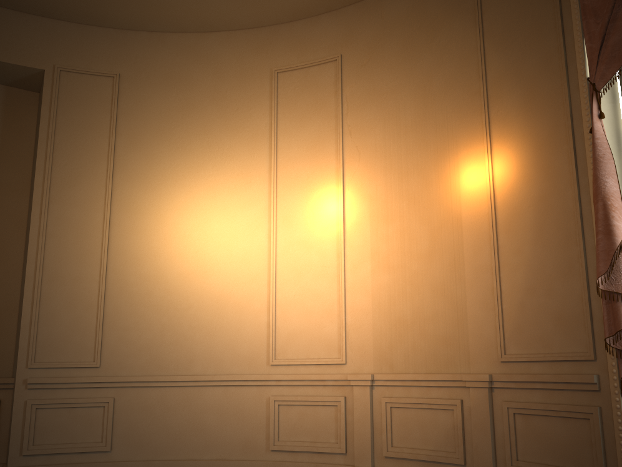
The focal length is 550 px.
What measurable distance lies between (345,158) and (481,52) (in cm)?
143

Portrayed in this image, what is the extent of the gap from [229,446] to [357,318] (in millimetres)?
1584

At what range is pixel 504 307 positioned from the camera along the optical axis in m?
3.74

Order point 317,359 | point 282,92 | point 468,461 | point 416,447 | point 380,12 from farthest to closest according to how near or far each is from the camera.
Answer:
point 282,92, point 380,12, point 317,359, point 416,447, point 468,461

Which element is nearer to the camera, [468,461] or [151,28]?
[468,461]

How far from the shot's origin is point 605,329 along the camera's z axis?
118 inches

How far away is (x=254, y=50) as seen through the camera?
18.3 feet

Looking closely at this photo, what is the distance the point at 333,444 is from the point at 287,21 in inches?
156

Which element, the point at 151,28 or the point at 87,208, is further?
the point at 151,28

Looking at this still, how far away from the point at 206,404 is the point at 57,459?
4.26 ft

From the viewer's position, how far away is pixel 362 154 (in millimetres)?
4864

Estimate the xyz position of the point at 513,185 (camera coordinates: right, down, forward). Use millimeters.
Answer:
(1414, -338, 3827)

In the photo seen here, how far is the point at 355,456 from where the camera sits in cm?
429

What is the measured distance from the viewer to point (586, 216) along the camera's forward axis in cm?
330

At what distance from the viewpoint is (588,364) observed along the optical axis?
316cm

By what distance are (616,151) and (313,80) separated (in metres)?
2.82

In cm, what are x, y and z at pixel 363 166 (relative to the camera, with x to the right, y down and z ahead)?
(46, -58, 483)

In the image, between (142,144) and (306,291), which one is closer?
(306,291)

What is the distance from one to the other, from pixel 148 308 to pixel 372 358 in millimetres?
2104

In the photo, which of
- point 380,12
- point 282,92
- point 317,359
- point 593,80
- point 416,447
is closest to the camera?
point 593,80

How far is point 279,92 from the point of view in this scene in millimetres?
5395

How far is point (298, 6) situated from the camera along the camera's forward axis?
5301 mm

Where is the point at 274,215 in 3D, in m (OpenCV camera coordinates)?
(-0.33, -0.16, 5.10)
